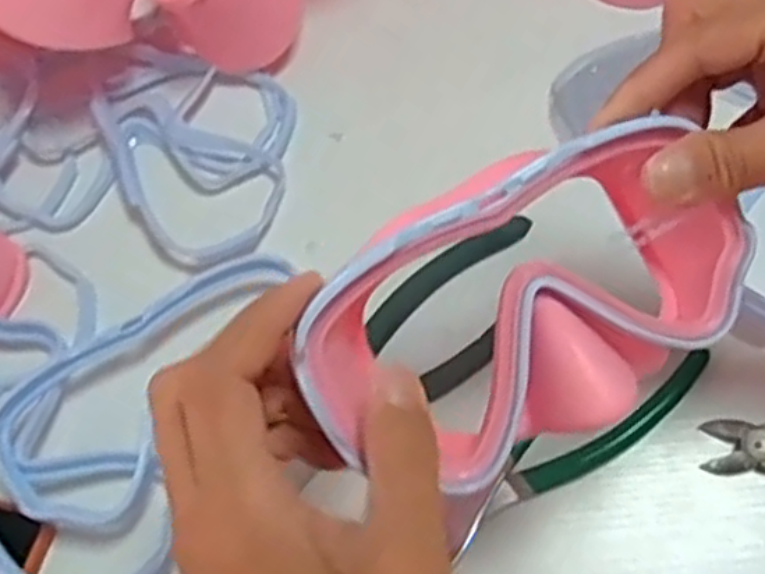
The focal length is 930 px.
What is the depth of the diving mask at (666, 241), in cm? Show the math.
Opposite edges: (337, 454), (733, 205)
Physical span ≈ 14.7 cm
Span in the image = √((733 − 337)² + (454 − 205)²) = 468 px
Depth = focal length × physical span ÷ span in the image = 930 × 14.7 ÷ 468 = 29.2 cm
